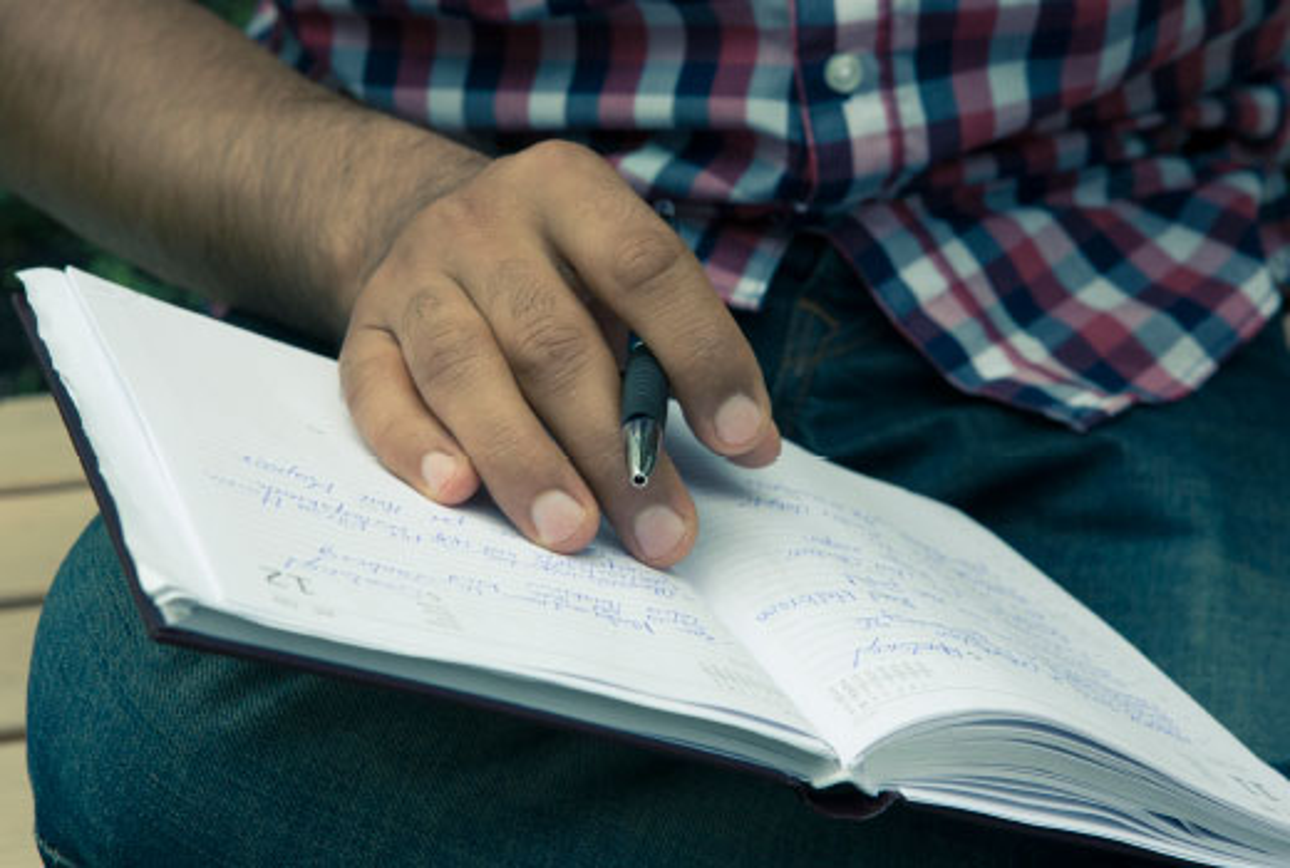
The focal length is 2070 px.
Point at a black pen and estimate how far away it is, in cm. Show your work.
Pixel: (643, 395)
Opposite edges: (636, 487), (661, 199)
Size in pixels = sqrt((661 - 636)^2 + (487 - 199)^2) = 289 px
True size ≈ 7.5 cm
Distance from the camera = focal length * true size / size in pixels = 2070 * 7.5 / 289 = 53.7 cm
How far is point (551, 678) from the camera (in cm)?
45.4
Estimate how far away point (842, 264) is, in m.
0.724
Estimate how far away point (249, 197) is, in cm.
71.1
